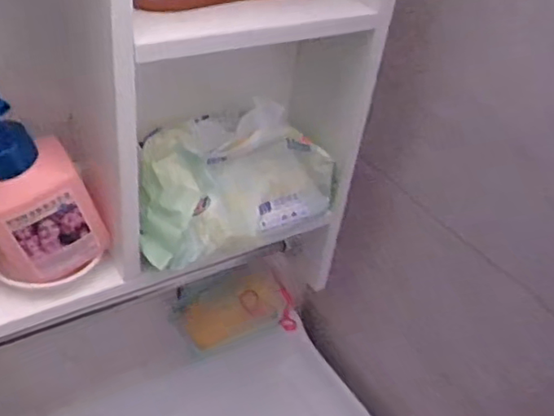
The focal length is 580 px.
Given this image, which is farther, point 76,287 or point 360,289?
point 360,289

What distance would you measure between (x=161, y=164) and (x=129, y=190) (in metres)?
0.054

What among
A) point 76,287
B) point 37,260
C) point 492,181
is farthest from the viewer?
point 492,181

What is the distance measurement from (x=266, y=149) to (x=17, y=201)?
230mm

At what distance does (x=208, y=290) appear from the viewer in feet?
2.407

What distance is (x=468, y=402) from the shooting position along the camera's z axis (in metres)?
0.716

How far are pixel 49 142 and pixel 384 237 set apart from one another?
428 mm

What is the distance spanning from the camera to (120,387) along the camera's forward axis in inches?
29.47

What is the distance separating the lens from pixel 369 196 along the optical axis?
2.423 feet

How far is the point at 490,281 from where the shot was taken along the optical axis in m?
0.601

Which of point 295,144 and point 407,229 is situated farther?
point 407,229

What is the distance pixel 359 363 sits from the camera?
0.838 m

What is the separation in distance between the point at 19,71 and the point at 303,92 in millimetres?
288

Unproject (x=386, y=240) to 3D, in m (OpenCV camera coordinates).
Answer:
(0.138, 0.041, 0.738)

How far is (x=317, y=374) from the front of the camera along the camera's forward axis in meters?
0.873

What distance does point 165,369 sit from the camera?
29.48 inches

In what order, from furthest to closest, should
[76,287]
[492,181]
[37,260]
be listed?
[492,181]
[76,287]
[37,260]

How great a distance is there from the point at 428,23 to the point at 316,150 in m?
0.269

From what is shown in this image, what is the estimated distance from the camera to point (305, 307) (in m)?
0.897

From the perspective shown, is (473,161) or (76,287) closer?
(76,287)

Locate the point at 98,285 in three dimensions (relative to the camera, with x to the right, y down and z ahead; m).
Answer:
(-0.164, 0.072, 0.533)

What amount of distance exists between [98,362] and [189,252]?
1.006ft

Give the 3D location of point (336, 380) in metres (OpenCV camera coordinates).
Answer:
(0.087, 0.255, 0.862)
